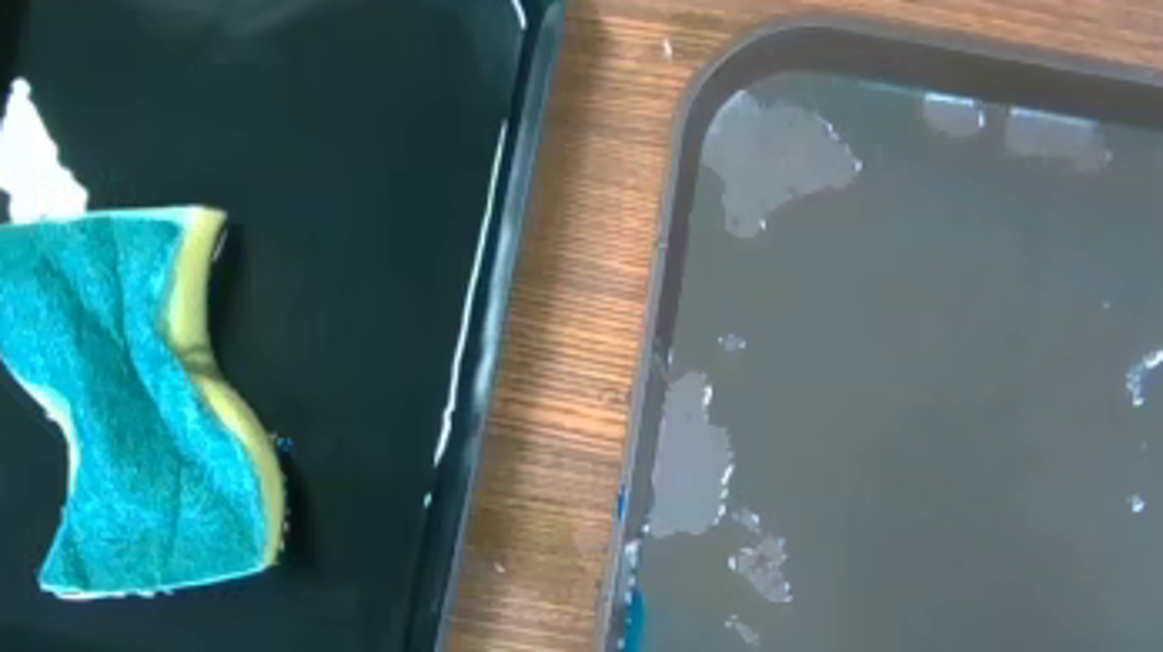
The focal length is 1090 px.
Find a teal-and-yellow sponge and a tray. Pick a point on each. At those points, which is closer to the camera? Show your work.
Teal-and-yellow sponge: at (132, 399), depth ≈ 31.1 cm
Tray: at (994, 546), depth ≈ 34.4 cm
Depths: 31.1 < 34.4
Closer to the camera: teal-and-yellow sponge
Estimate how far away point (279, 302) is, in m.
0.345
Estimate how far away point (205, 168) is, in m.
0.347
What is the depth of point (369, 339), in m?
0.344
